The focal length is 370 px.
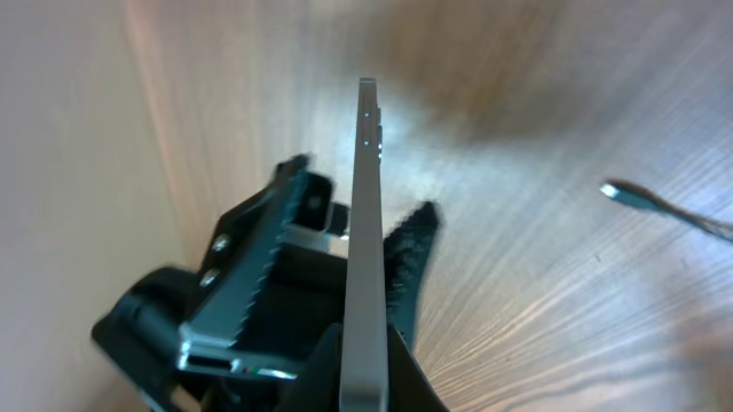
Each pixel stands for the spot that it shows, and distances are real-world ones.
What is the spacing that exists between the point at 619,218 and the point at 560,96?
10.5cm

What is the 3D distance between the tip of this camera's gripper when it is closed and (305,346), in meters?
0.085

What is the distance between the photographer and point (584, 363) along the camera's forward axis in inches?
15.13

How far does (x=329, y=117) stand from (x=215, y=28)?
14.1cm

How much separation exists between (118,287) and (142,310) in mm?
463

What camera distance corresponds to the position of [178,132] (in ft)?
1.660

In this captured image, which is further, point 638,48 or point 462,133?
point 462,133

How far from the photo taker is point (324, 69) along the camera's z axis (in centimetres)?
32.5

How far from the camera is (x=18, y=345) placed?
1.598 ft

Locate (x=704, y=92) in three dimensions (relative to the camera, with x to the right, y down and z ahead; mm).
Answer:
(192, -63, 207)

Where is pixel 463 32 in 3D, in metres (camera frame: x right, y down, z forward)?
(0.068, -0.117, 0.251)

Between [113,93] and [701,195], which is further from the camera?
[113,93]

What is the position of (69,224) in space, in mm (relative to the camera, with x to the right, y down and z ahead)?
(-374, 26, 468)

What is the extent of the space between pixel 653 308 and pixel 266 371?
0.317m

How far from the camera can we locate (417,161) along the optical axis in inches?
13.22

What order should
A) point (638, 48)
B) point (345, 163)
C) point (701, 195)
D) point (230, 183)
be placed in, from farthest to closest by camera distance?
1. point (230, 183)
2. point (345, 163)
3. point (701, 195)
4. point (638, 48)

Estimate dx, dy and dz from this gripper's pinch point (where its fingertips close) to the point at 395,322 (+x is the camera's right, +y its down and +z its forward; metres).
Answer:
(0.015, 0.017, 0.069)

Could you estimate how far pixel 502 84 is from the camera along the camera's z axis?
25.8 centimetres

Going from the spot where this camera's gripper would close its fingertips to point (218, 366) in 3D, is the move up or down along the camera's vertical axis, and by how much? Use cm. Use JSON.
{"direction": "down", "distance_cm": 3.6}

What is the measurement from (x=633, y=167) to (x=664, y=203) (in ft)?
0.111

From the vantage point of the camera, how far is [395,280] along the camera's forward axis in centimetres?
16.8

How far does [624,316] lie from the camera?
323 millimetres

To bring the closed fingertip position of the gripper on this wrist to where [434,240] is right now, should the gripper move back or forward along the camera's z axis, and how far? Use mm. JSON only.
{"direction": "forward", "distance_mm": 62}

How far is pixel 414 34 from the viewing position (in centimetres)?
26.8

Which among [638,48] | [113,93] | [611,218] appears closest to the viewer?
[638,48]

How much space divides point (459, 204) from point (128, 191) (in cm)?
46.6
